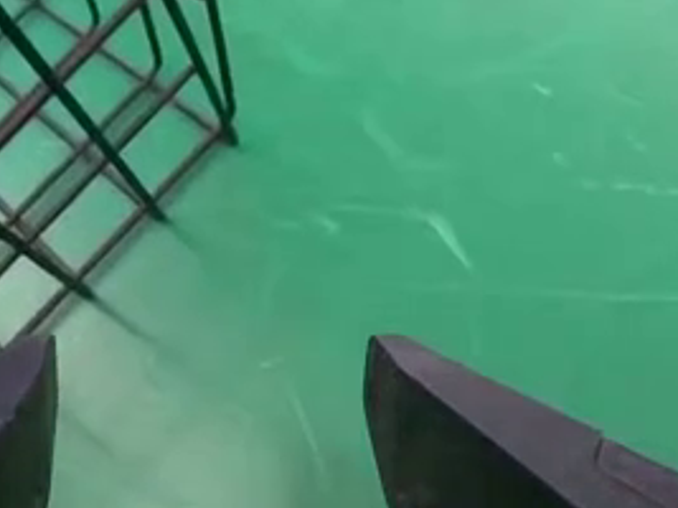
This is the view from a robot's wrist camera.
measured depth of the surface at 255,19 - 8.5 inches
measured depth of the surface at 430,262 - 7.0 inches
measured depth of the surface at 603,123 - 7.2 inches
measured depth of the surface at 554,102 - 7.4 inches
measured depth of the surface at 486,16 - 7.9 inches
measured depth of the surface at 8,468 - 2.9 inches
